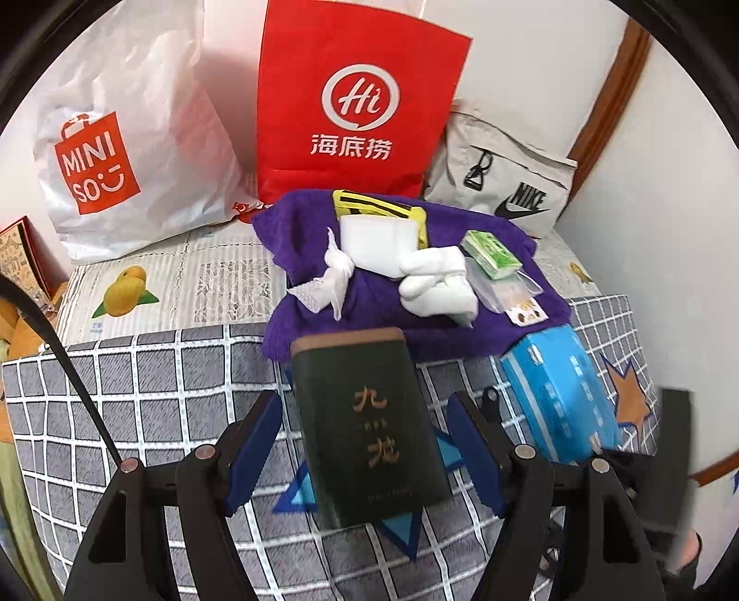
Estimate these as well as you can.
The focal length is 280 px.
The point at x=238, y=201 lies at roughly 0.315 m from the camera.
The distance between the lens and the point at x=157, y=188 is 0.192 m.
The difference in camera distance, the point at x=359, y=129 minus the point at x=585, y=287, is -0.149 m.
